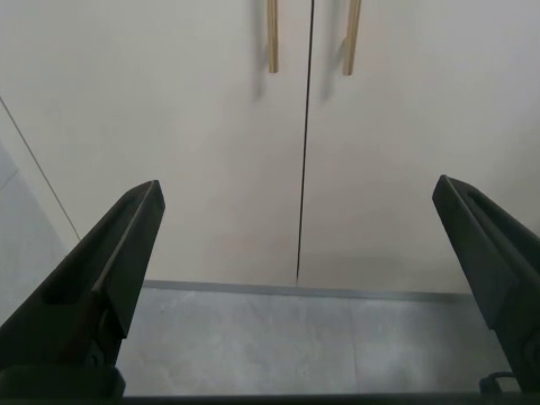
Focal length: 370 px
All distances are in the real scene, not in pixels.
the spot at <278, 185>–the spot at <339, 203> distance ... 10 cm
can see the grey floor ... true
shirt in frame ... false
